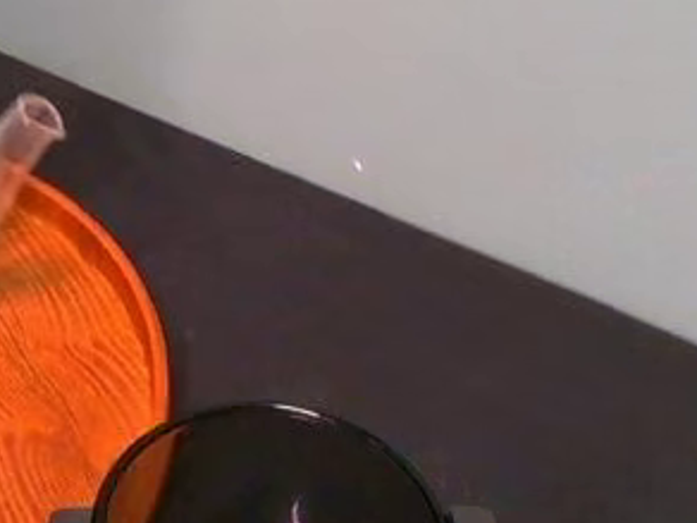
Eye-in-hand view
Operator: What's the camera depth reading for the surface at <554, 273>? (Unit: inches) Leave out the unit.
Robot: 16.4
Operator: What's the camera depth reading for the surface at <674, 211>? (Unit: inches) Leave out the unit.
Robot: 15.1
Operator: What's the camera depth reading for the surface at <84, 306>? (Unit: inches) Leave out the unit.
Robot: 12.8
Operator: What's the camera depth reading for the surface at <270, 435>? (Unit: inches) Leave out the unit.
Robot: 7.7
Operator: What's the camera depth reading for the surface at <108, 311>? (Unit: inches) Leave out the unit.
Robot: 12.8
Operator: What's the camera depth reading for the surface at <628, 395>? (Unit: inches) Leave out the unit.
Robot: 13.7
